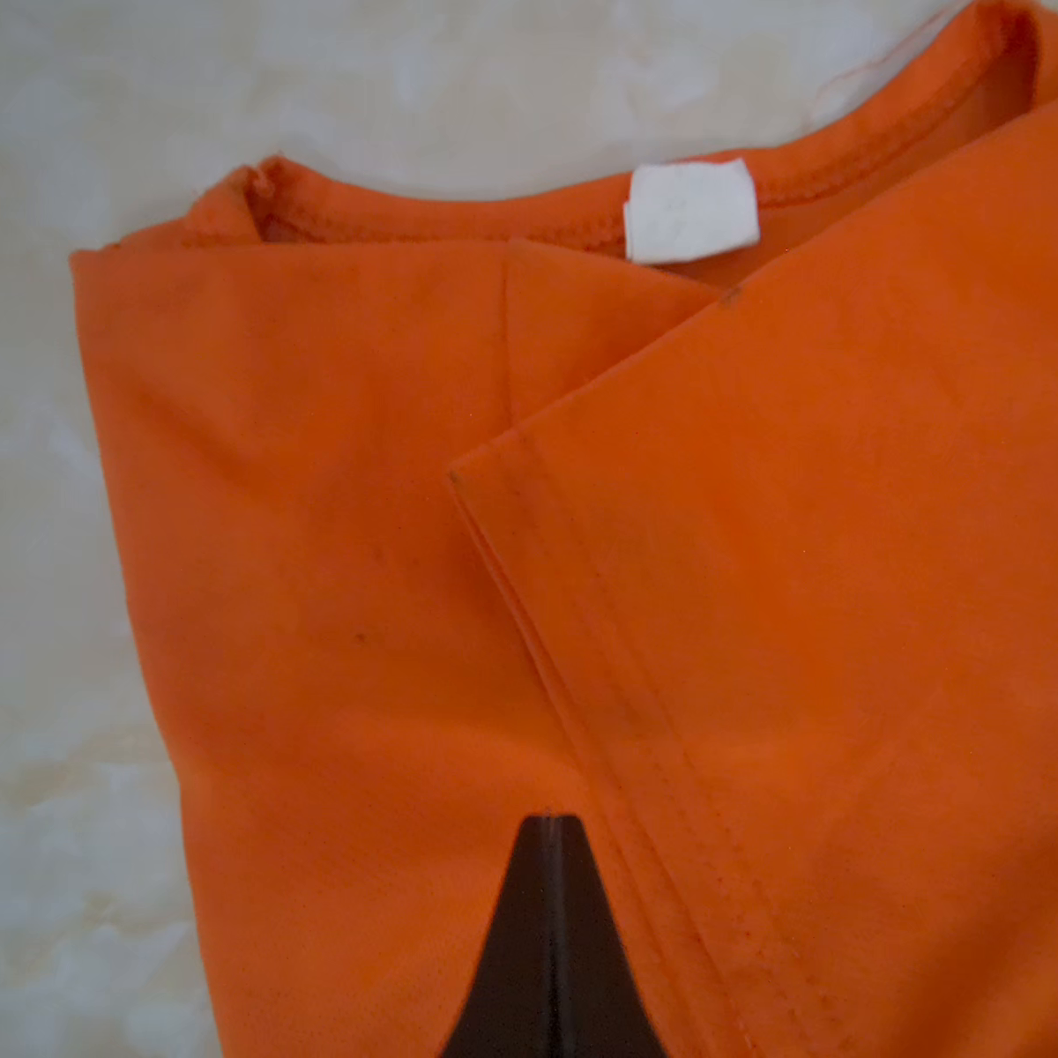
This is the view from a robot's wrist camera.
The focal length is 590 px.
the white label tip-to-tip length ... 2.8 cm
depth to the white label ... 12.4 cm
the orange t-shirt at pixel 870,556 to the white label at pixel 694,218 straight line ... 7.7 cm
